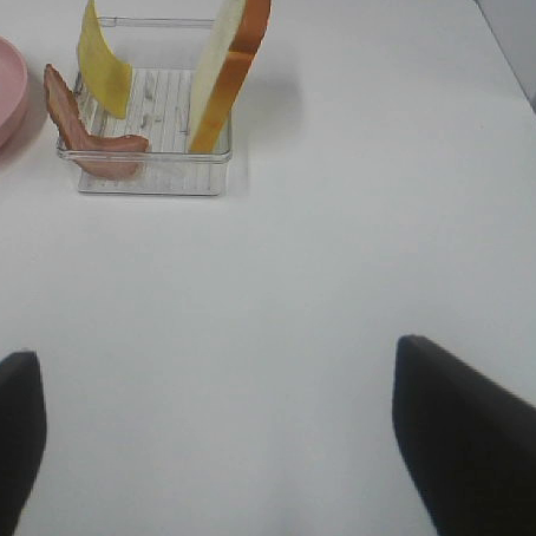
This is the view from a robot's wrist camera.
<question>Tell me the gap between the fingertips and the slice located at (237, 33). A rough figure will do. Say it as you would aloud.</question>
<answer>thirty-five centimetres</answer>
